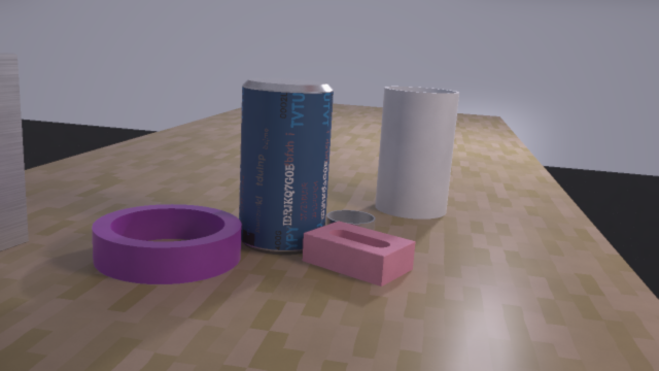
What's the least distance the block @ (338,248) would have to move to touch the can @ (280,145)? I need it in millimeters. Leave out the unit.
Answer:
4
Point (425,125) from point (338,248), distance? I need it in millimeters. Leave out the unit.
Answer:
174
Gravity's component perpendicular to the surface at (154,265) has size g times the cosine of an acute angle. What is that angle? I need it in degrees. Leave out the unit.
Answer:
90
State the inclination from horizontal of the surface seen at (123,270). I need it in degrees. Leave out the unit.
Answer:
90
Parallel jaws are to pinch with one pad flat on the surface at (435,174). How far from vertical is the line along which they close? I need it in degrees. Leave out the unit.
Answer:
90
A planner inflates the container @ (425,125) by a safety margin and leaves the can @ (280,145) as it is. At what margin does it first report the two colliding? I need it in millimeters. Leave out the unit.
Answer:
98
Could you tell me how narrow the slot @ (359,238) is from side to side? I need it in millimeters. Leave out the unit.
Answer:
16
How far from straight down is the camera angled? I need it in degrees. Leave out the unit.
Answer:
77
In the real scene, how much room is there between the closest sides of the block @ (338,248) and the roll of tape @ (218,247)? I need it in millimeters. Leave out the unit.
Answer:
44
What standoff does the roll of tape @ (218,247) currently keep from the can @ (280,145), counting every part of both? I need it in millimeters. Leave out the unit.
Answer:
5
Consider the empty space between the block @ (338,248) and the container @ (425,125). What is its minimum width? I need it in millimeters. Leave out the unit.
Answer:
109
